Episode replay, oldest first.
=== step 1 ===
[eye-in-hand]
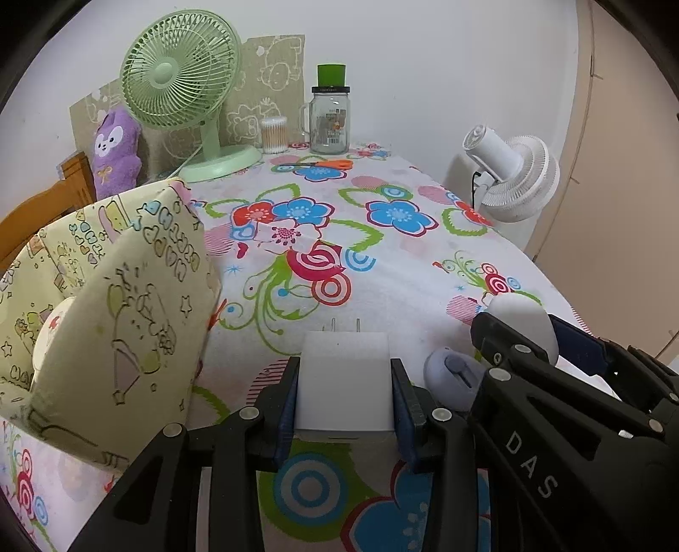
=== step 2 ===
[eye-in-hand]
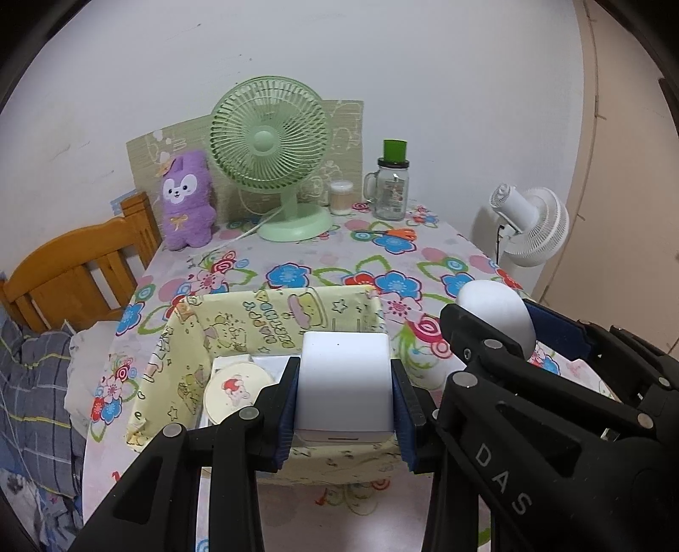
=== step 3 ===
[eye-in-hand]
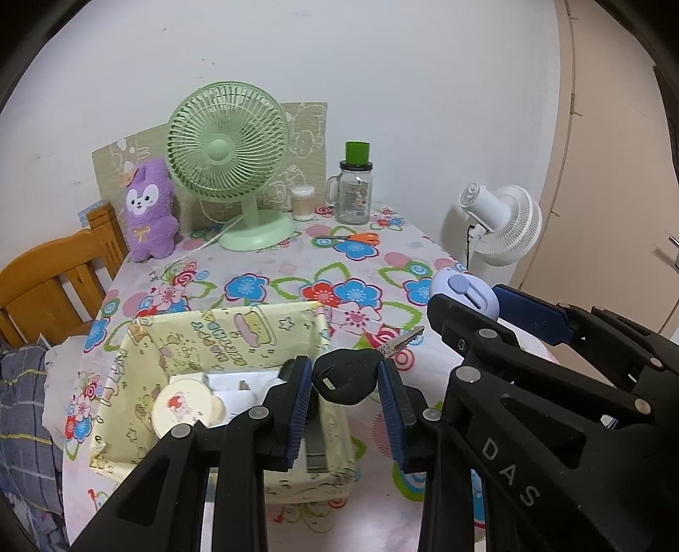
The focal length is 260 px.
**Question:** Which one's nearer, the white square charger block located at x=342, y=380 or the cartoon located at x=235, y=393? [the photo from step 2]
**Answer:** the white square charger block

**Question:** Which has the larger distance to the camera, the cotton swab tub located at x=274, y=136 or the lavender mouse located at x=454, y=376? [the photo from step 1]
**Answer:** the cotton swab tub

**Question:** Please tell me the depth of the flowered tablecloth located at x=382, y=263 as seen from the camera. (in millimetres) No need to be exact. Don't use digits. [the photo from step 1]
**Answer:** two hundred nineteen millimetres

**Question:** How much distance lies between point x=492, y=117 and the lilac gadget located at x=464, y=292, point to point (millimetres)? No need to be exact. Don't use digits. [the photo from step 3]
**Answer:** nine hundred twelve millimetres

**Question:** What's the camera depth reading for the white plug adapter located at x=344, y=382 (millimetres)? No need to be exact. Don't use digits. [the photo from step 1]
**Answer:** ninety-nine millimetres

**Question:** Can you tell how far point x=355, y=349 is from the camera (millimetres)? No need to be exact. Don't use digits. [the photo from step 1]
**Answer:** one hundred eight millimetres

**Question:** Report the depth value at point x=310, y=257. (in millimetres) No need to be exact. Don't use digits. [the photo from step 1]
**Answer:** two hundred twenty-two millimetres

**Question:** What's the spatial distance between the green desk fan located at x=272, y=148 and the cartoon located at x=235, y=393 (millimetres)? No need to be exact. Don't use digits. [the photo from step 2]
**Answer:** three hundred forty-nine millimetres

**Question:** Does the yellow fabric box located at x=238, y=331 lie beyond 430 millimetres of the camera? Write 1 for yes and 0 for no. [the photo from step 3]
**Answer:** 0

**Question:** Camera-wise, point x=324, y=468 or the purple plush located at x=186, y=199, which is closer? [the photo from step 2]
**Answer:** point x=324, y=468

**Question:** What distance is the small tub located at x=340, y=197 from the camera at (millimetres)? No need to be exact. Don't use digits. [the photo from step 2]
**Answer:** five hundred eighty-four millimetres

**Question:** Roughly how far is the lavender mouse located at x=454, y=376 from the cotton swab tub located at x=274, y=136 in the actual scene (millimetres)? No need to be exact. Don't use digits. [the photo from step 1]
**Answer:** five hundred twenty-three millimetres

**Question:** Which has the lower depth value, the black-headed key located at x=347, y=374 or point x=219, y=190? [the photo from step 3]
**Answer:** the black-headed key located at x=347, y=374

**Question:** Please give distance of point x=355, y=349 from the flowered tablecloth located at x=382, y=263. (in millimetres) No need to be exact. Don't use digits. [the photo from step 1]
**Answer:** one hundred twenty-five millimetres

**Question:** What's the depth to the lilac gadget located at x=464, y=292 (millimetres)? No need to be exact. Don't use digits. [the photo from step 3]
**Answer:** one hundred thirty millimetres

